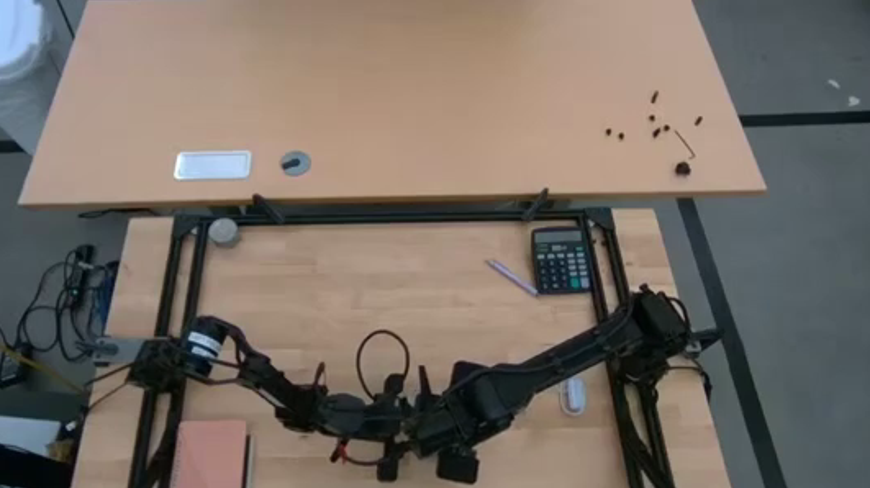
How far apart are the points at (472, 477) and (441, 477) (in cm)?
4.7
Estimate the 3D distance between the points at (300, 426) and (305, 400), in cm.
4.4
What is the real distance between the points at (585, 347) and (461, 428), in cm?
18.9
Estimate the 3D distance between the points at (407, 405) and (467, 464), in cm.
17.8
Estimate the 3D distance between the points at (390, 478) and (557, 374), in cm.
37.7
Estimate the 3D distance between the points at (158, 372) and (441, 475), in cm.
50.1
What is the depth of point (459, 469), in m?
0.786
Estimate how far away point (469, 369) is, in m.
0.844
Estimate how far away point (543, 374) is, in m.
0.649
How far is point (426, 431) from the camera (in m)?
0.683
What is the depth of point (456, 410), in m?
0.689
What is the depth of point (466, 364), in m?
0.847
